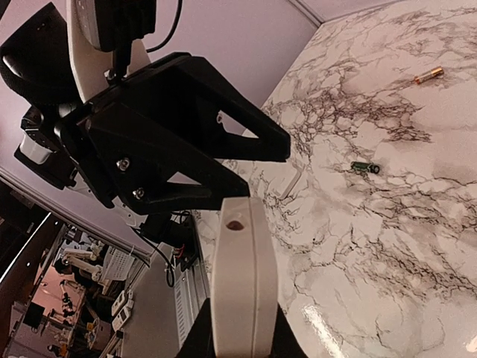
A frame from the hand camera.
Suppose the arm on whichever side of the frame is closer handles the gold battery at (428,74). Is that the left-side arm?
no
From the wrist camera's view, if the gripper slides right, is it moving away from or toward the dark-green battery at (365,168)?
toward
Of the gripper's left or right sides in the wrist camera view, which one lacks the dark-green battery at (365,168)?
left
